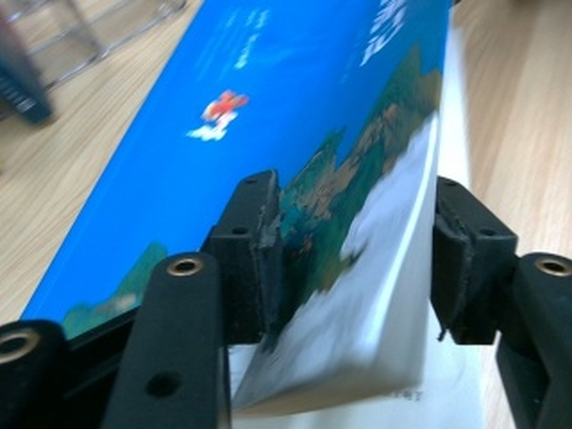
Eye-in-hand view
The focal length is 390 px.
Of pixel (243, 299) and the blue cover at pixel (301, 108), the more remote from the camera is the blue cover at pixel (301, 108).
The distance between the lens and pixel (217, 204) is 7 inches.
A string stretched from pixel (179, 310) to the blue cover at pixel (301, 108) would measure 6 inches.
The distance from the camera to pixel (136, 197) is 7 inches.
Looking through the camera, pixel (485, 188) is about 8 inches away.
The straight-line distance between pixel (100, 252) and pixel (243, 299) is 5 inches.
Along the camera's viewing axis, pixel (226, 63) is 9 inches out.
